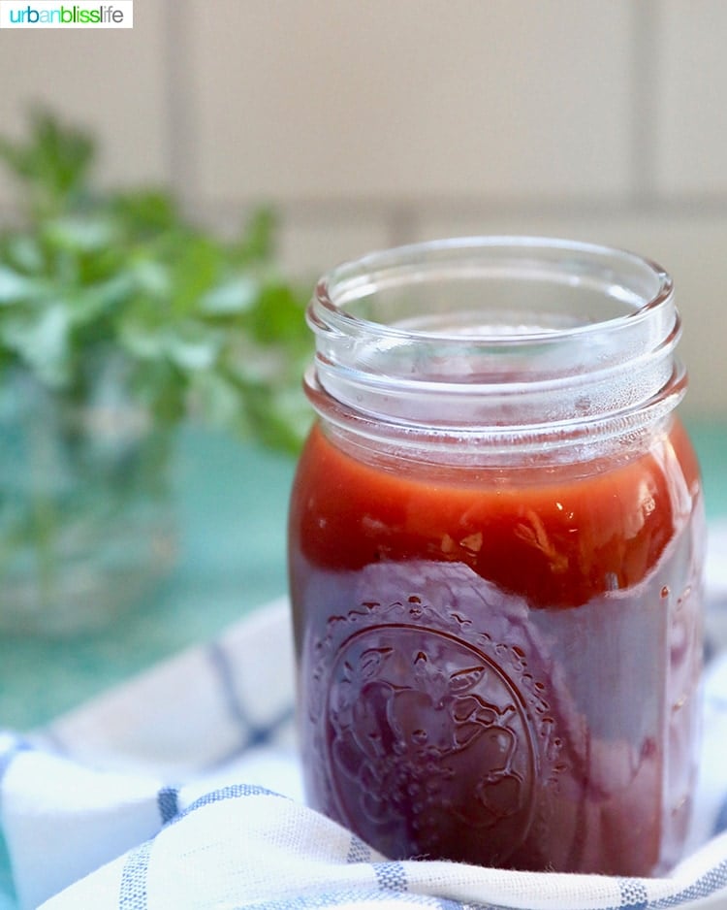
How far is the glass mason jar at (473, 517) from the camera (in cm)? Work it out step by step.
Edge pixels: (505, 236), (489, 866)
Real size ≈ 11.0 cm
Apparent size = √((505 - 489)² + (866 - 236)²) = 630 px
Focal length ≈ 2500 px
Depth = focal length · real size / apparent size = 2500 · 11.0 / 630 = 43.7 cm
